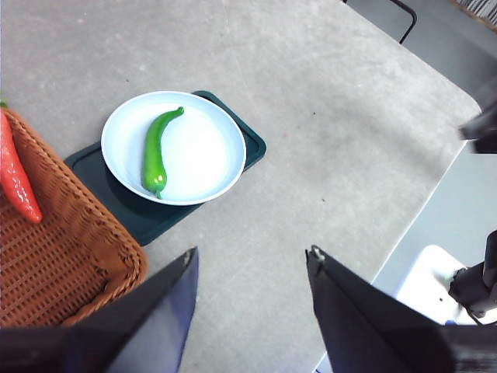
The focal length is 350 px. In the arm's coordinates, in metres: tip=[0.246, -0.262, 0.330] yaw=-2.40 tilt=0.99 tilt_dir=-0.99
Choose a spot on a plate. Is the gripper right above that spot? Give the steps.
Plate: at (210, 148)
Where the gripper would land: below the image
Gap right in the image ≈ -0.001 m
Gap up in the image ≈ 0.310 m
Image right, in the arm's axes = (cos(yaw), sin(yaw)) = (cos(-2.40), sin(-2.40)) = (-0.737, -0.675)
Image up, in the arm's axes = (-sin(yaw), cos(yaw)) = (0.675, -0.737)
Move = gap right × image right + gap up × image up = -0.001 × (-0.737, -0.675) + 0.310 × (0.675, -0.737) = (0.210, -0.228) m
New position = tip + move = (0.246, -0.262) + (0.210, -0.228) = (0.456, -0.490) m
Distance to move = √(0.210² + (-0.228)²) = 0.310 m
Lined up (within 0.02 m)? 0.310 ≥ 0.02, so no
